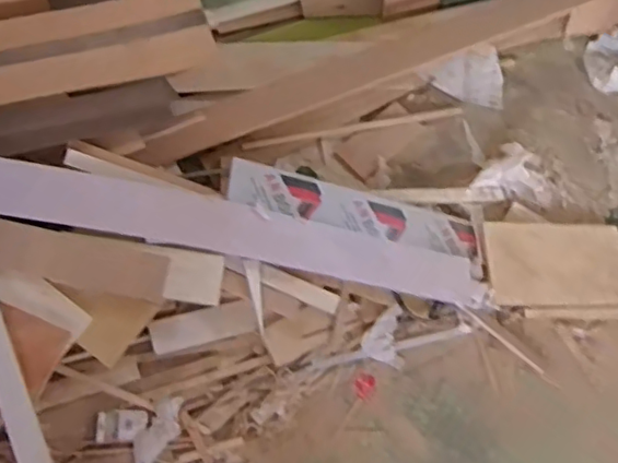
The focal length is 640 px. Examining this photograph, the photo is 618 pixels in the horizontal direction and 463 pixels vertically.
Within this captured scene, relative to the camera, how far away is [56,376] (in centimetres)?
131.1

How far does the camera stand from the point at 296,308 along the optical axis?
56.78 inches

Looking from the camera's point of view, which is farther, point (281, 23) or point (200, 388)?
point (281, 23)

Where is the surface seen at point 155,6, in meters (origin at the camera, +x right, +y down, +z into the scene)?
(-0.348, -0.513, 1.436)

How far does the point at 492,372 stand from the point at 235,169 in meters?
0.759

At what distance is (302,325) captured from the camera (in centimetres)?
145.0

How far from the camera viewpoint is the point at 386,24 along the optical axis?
5.823 feet

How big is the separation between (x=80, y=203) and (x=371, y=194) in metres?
0.680

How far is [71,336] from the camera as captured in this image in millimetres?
1222

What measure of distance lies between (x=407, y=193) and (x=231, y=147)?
0.460m

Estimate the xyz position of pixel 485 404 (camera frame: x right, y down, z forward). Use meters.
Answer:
(0.402, 0.396, 1.475)

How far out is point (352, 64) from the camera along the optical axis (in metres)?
1.640

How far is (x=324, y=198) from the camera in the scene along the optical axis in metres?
1.489

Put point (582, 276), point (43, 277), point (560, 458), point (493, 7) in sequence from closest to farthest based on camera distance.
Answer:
point (43, 277) → point (560, 458) → point (582, 276) → point (493, 7)

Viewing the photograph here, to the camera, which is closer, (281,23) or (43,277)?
(43,277)

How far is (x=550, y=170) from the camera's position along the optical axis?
1743 millimetres

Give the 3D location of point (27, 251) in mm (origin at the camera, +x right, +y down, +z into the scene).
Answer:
(-571, 41, 1274)

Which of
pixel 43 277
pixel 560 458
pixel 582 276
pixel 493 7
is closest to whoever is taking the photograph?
pixel 43 277

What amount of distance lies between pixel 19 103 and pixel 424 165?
3.273 feet

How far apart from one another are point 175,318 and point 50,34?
0.707 m

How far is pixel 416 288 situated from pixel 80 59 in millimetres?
937

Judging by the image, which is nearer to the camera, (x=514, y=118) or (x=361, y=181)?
(x=361, y=181)

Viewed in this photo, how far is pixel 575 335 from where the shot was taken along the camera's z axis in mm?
1569
